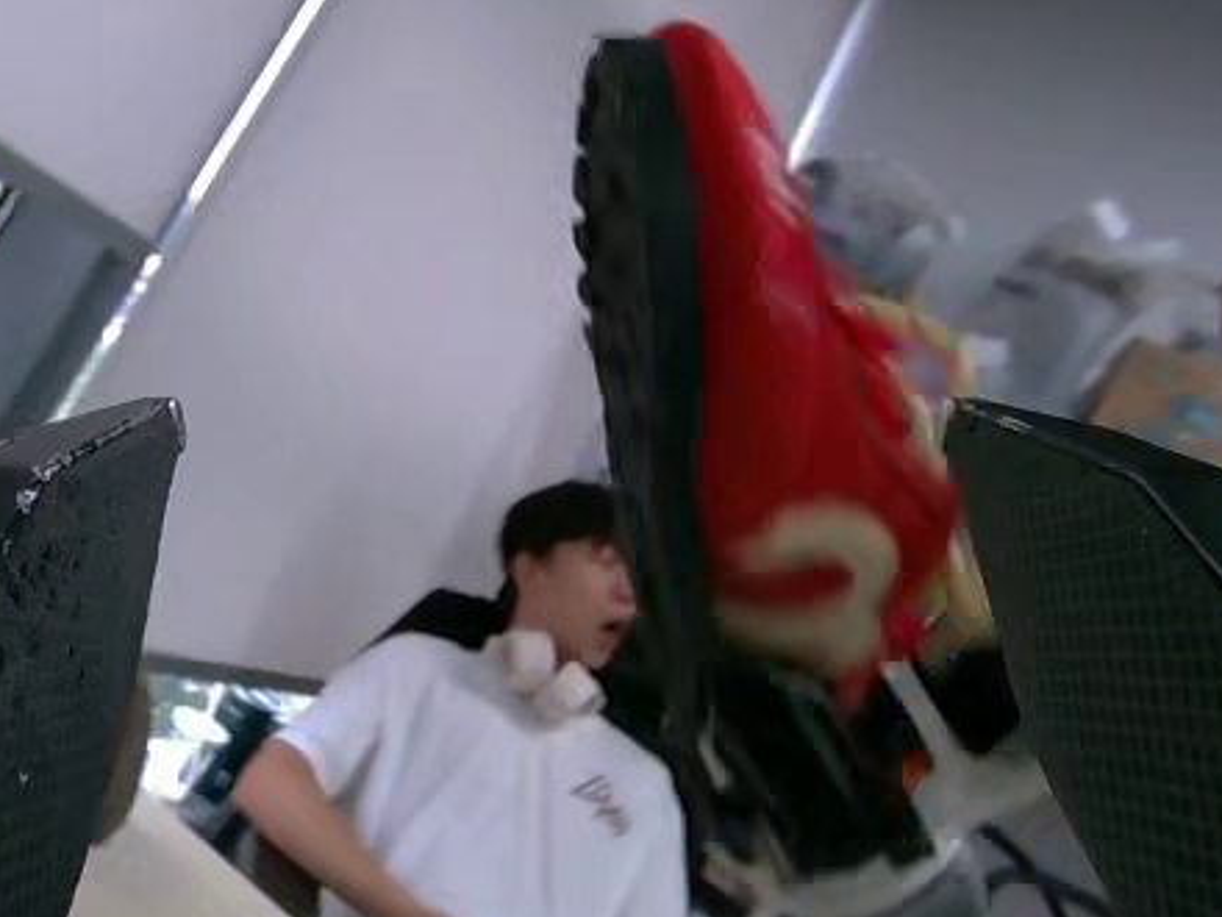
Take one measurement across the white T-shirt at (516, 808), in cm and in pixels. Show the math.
True size ≈ 24.3 cm
Endpoints: (441, 911), (583, 718)
Apparent size = √((583 - 441)² + (911 - 718)²) = 240 px
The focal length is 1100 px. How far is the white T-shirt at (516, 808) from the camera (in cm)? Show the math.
Depth = focal length × true size / apparent size = 1100 × 24.3 / 240 = 111.4 cm
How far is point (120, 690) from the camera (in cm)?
8.7
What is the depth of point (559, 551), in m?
1.215
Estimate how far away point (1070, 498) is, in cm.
8.3
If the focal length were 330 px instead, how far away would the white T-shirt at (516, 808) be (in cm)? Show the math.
Depth = focal length × true size / apparent size = 330 × 24.3 / 240 = 33.4 cm
